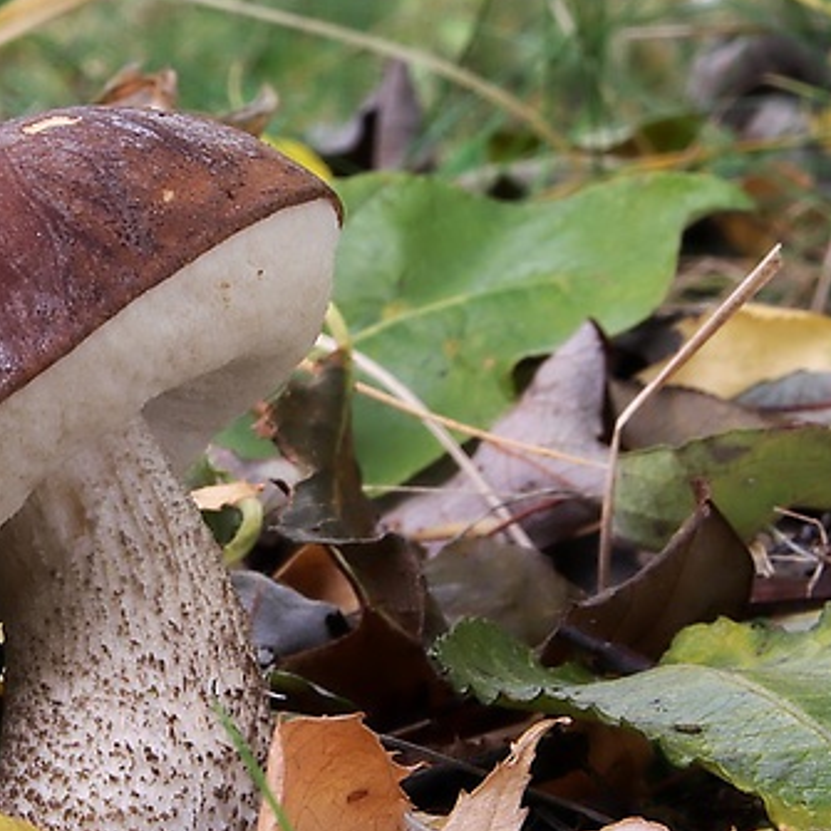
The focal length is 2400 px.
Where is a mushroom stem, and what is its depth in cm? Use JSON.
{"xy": [127, 668], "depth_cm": 37.8}
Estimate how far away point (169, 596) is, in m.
0.381
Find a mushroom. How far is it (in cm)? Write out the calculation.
Location: (31, 457)
Edge pixels: (1, 807), (60, 115)
Span in the image = √((60 - 1)² + (807 - 115)²) = 695 px
Real span ≈ 10.1 cm
Distance from the camera = focal length · real span / span in the image = 2400 · 10.1 / 695 = 34.9 cm
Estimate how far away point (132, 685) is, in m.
0.377
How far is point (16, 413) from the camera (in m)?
0.334
